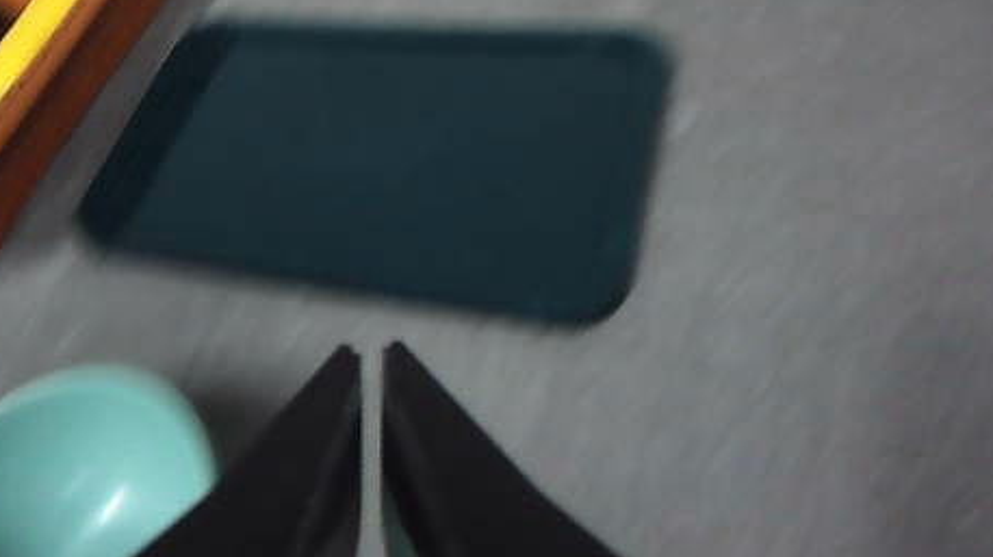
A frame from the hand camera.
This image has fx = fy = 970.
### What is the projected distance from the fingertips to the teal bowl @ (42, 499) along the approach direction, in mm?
Still 198mm.

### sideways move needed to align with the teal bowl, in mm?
I'd say 125mm to the left.

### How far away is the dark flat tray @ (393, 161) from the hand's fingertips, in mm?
Roughly 337mm.

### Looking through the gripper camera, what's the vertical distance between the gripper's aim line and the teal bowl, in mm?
192mm down in the tool frame.

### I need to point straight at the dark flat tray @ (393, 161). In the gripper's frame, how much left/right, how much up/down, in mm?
Shift 12mm to the right and 102mm down.

